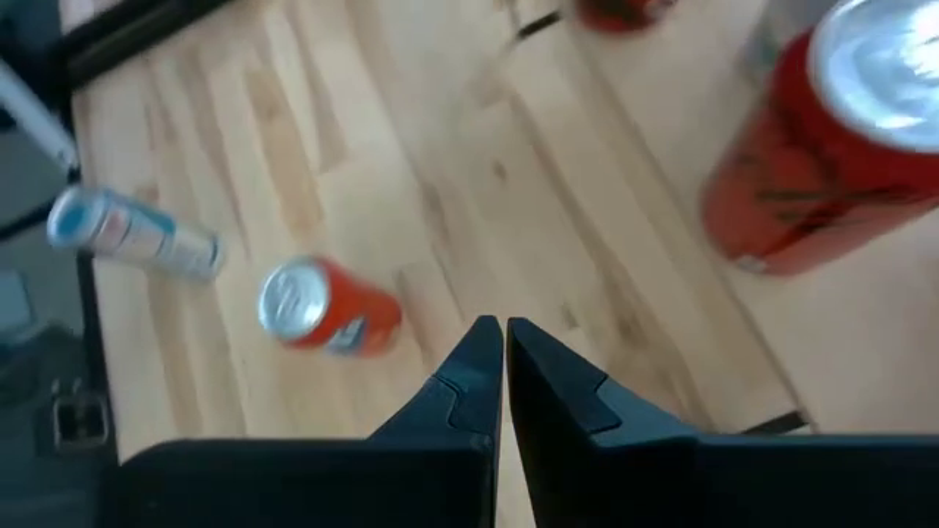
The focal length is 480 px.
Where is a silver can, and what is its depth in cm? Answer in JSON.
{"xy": [103, 222], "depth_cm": 36.3}
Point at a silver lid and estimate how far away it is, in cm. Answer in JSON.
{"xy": [295, 291], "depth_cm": 31.5}
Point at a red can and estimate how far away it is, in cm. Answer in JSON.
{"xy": [324, 310], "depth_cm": 30.8}
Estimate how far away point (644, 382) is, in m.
0.36
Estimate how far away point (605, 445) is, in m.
0.06
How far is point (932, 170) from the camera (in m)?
0.12
